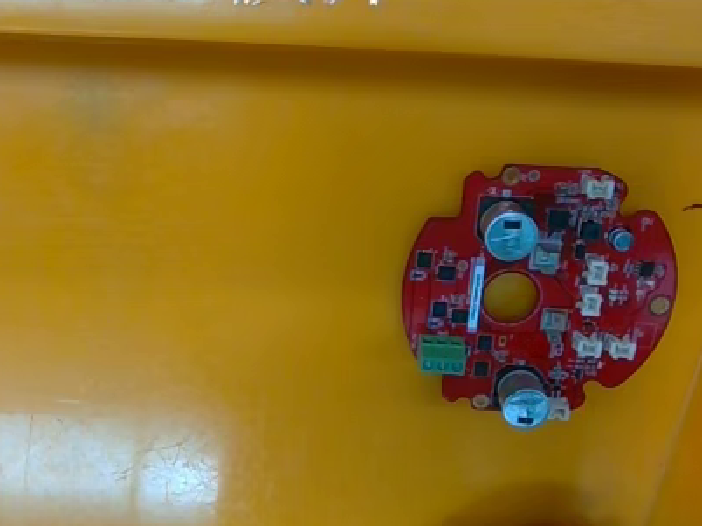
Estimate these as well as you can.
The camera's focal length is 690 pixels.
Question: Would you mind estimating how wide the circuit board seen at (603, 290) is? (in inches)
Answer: 3 in wide.

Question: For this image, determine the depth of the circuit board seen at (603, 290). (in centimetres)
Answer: It's about 23 cm away.

